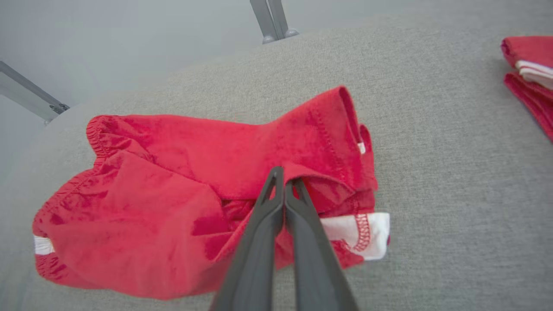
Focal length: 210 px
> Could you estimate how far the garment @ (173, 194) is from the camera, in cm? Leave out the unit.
17.6
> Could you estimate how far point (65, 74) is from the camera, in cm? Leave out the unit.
77.8
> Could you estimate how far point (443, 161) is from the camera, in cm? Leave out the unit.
15.3
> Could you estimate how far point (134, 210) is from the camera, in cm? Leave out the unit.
18.3
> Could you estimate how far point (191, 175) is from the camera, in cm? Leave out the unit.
19.7
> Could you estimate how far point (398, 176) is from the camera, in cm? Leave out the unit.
15.7
